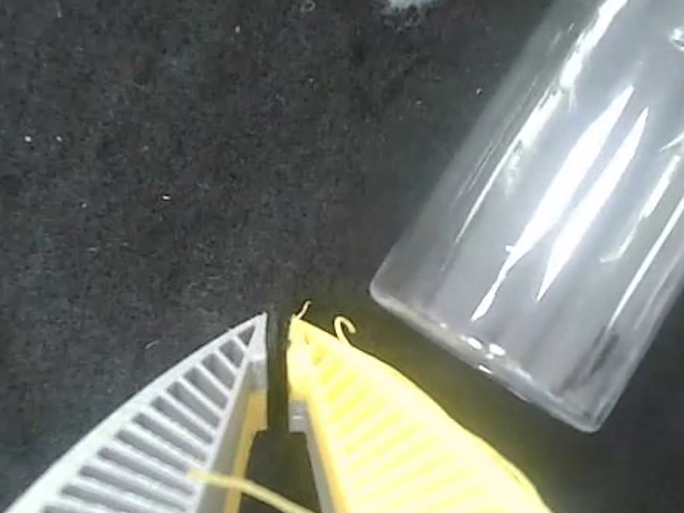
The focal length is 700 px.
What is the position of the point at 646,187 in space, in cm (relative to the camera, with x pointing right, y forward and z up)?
(6.0, 13.9, 1.4)

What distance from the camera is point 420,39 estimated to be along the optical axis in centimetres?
13.5

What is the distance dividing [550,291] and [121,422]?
0.083 metres

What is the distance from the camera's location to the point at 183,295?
13.4 centimetres

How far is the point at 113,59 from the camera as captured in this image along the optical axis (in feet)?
0.435

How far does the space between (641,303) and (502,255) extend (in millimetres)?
29

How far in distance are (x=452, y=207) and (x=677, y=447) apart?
65 millimetres

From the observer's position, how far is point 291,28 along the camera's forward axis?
0.134 metres

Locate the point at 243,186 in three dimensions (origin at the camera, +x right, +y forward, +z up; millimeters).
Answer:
(-19, 135, 14)

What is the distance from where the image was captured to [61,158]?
0.132 meters

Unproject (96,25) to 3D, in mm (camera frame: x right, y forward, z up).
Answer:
(-46, 132, 44)

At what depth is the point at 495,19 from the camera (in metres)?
0.137

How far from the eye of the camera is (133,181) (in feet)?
0.437

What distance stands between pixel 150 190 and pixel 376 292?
4.7 cm

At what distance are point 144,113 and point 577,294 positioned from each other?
0.090m

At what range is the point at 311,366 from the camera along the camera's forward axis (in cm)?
11.3

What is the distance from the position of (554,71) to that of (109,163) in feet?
0.289

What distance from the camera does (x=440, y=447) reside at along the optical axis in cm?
9.3
